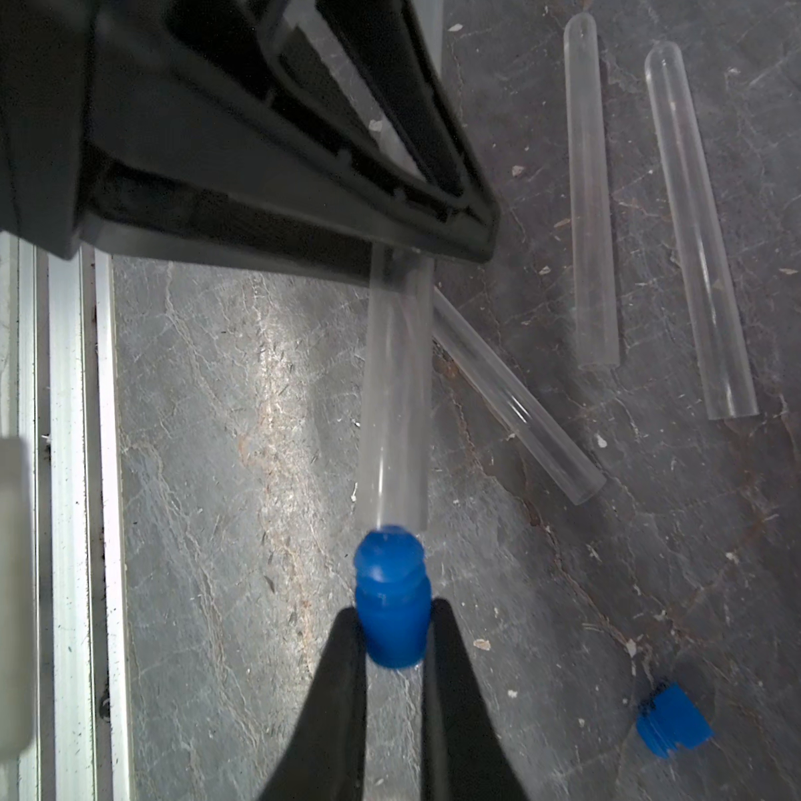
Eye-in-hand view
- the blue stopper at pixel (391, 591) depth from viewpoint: 3.3 inches.
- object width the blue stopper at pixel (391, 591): 0.6 inches.
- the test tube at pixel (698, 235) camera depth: 6.9 inches.
